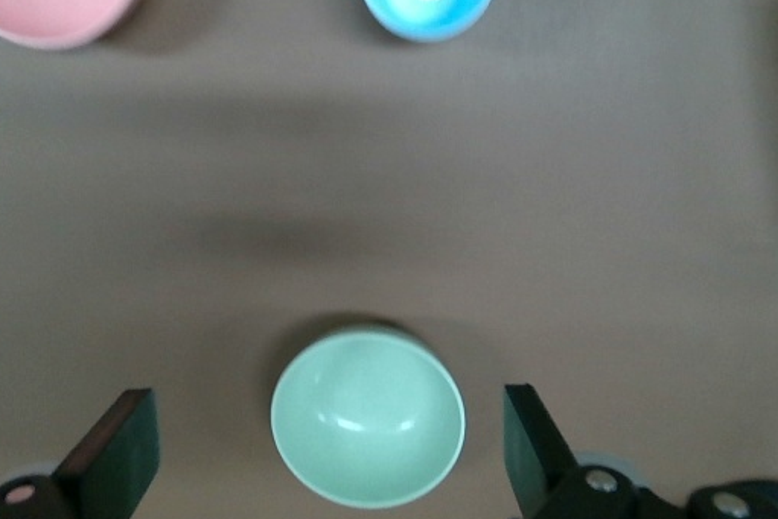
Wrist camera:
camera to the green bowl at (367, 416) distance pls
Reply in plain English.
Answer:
Seen from the camera, the green bowl at (367, 416) lies at a depth of 45 cm.
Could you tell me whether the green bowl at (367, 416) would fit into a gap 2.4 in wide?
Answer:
No.
